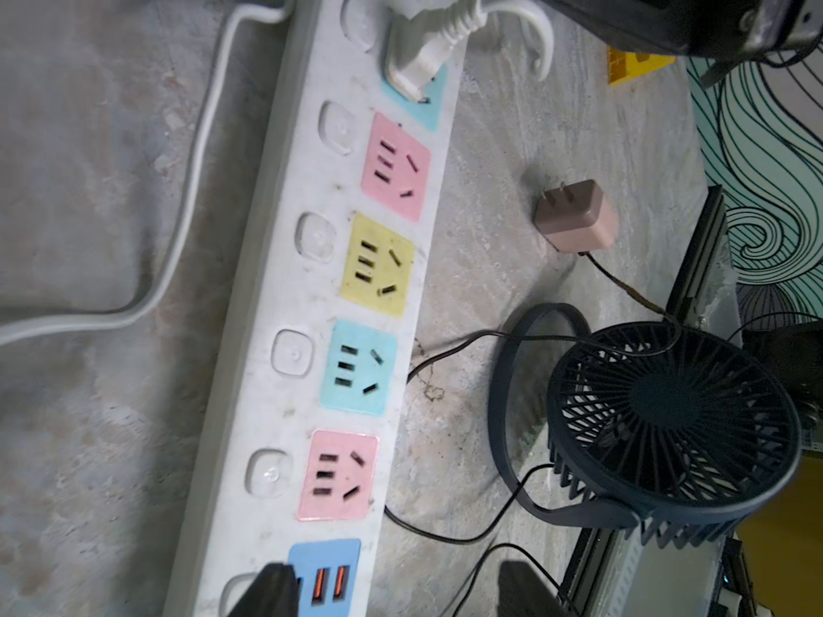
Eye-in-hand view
**Suppose someone at the camera is told the white plug is rightward of the power strip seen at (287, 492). Were they told the truth?**
Yes.

**Using top-left origin pixel coordinates, which of the white plug or the power strip has the maximum vertical coordinate?**
The power strip.

**In this photo, which edge of the power strip faces toward the white plug: right or left?**
Right.

